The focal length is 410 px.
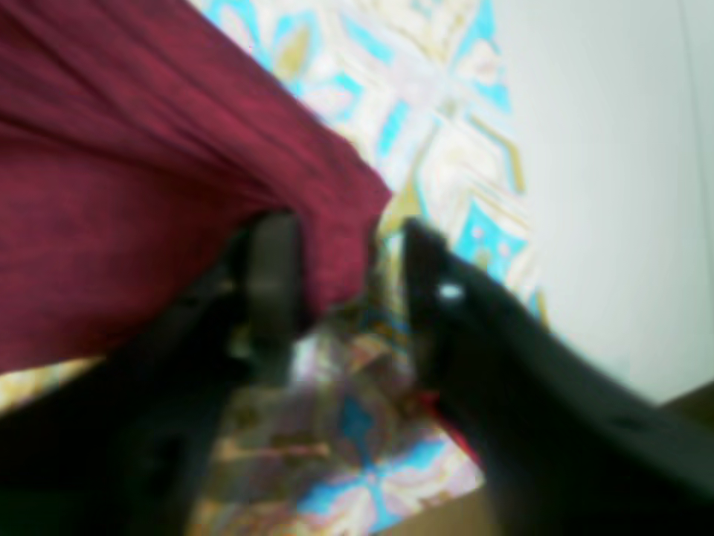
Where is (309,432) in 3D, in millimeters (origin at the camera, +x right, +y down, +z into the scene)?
(-17, 59, 145)

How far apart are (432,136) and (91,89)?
10.2cm

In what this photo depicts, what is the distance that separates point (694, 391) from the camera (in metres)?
0.19

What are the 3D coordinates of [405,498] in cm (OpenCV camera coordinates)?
(1.9, 8.9, 15.8)

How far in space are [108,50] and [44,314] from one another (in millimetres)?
74

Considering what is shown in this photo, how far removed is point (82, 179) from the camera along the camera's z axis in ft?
0.36

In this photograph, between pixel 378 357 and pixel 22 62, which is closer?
pixel 22 62

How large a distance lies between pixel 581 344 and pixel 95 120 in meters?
0.19

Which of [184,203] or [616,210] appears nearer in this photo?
[184,203]

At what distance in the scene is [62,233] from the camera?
0.11 m

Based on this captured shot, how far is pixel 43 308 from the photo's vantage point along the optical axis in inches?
4.40

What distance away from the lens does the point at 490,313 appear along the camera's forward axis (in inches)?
3.09

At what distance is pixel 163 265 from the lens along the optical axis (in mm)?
118

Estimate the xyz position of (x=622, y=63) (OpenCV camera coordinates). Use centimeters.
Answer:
(9.8, -7.6, 15.4)

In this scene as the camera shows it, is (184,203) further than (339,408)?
No

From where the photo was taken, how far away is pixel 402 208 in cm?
14.1

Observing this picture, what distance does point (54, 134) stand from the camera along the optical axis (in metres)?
0.11

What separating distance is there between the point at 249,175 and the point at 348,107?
0.04m

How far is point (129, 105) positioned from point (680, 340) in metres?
0.23

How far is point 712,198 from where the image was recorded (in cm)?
17.3

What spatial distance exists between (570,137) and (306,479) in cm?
15.8
